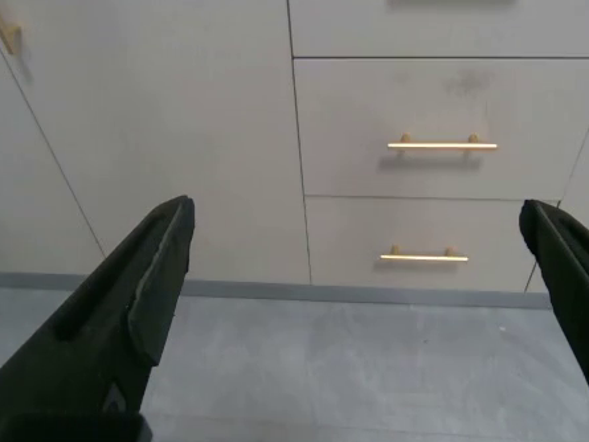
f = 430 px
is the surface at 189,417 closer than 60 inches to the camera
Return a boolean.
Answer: True
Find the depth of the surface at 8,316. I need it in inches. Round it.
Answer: 39 inches
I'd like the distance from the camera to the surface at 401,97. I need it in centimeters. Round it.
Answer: 58 centimeters
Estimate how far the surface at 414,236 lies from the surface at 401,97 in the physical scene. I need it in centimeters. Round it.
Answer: 26 centimeters
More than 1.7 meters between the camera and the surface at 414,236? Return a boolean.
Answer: False
